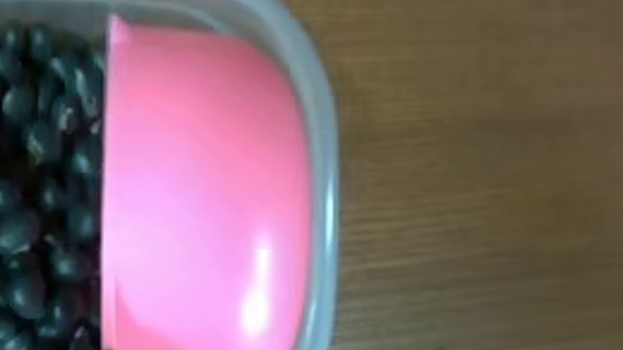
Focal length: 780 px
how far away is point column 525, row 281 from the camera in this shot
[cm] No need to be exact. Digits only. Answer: 33
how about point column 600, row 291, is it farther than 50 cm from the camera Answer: no
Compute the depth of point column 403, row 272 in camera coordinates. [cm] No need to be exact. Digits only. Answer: 30
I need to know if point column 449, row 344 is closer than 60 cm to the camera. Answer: yes
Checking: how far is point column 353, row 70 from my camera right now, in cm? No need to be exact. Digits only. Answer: 27
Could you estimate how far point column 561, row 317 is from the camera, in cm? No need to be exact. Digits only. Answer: 35
